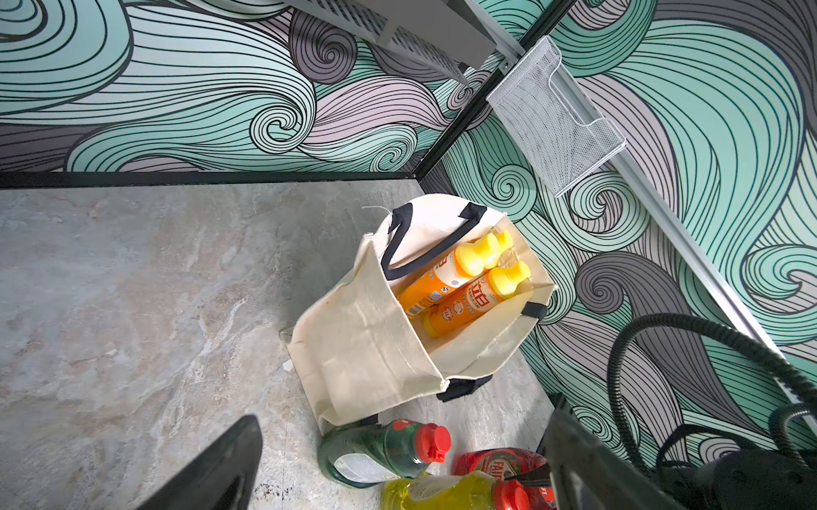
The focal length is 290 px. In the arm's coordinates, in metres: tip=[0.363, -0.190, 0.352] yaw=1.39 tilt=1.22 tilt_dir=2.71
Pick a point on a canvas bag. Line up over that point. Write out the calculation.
Canvas bag: at (364, 364)
Going straight down, the gripper lands at: (233, 479)
Offset right in the image ≈ 0.072 m
Offset up in the image ≈ 0.088 m
Image right, in the arm's axes = (cos(yaw), sin(yaw)) = (cos(1.39), sin(1.39)) = (0.180, 0.984)
Image up, in the arm's axes = (-sin(yaw), cos(yaw)) = (-0.984, 0.180)
Move = offset right * image right + offset up * image up = 0.072 * (0.180, 0.984) + 0.088 * (-0.984, 0.180) = (-0.074, 0.087) m
Goal = tip + move = (0.363, -0.190) + (-0.074, 0.087) = (0.289, -0.103) m
Length of the move = sqrt((-0.074)^2 + 0.087^2) = 0.114 m
Lined up already (within 0.02 m)? 0.114 >= 0.02, so no
